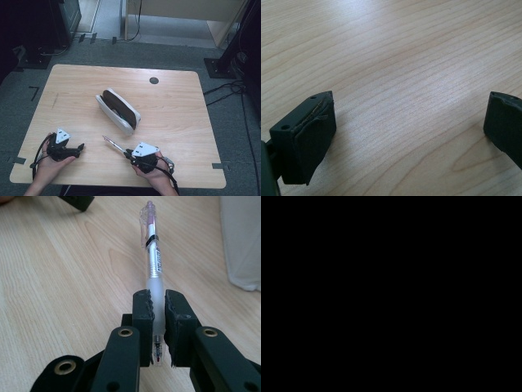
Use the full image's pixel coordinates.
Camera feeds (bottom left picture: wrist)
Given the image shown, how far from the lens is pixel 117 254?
0.593 feet

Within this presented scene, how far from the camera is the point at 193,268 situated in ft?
0.543

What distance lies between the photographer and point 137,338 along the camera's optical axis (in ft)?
0.223

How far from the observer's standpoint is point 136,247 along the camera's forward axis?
18.6 cm

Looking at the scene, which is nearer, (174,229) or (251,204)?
(251,204)

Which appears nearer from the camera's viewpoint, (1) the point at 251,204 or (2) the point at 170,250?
(1) the point at 251,204

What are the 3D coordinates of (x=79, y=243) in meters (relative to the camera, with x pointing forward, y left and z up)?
(0.192, 0.054, 0.053)

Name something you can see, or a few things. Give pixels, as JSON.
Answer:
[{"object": "clear pen", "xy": [152, 257]}]

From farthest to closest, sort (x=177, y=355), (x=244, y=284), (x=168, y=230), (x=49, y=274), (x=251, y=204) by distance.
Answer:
1. (x=168, y=230)
2. (x=49, y=274)
3. (x=244, y=284)
4. (x=251, y=204)
5. (x=177, y=355)

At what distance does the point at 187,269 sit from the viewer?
16.5 centimetres

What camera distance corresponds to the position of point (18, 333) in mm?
138

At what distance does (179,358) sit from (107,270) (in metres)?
0.114

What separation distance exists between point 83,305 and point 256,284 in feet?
0.474

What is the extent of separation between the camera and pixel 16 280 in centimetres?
16.8

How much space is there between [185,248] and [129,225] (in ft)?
0.235

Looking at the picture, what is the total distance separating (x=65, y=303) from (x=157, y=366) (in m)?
0.090

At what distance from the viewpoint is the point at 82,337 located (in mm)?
133

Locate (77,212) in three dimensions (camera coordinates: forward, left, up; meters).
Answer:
(0.227, 0.067, 0.103)
